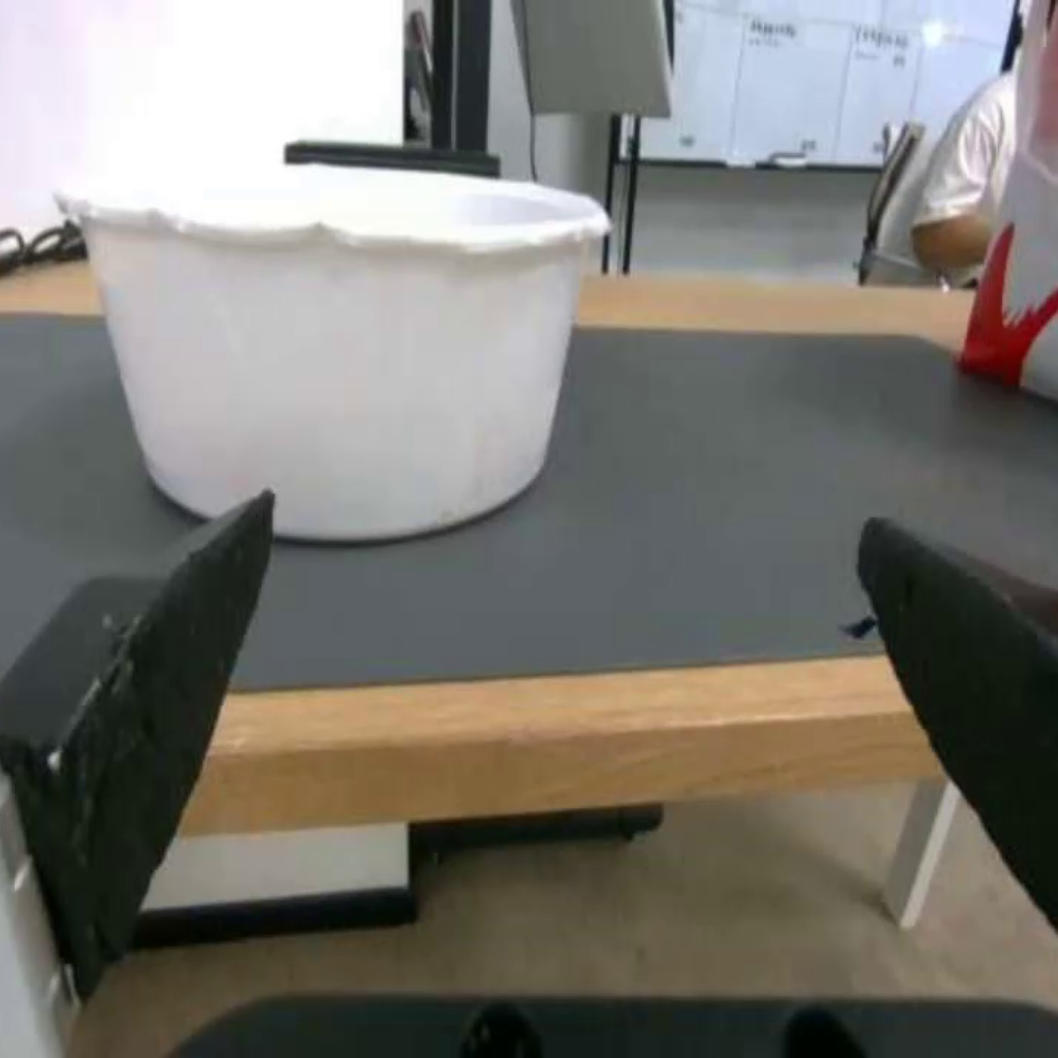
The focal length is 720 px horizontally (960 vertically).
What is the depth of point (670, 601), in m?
0.274
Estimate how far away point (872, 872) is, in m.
1.278
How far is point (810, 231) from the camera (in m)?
3.071
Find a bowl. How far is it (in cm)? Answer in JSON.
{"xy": [340, 354], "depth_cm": 25.9}
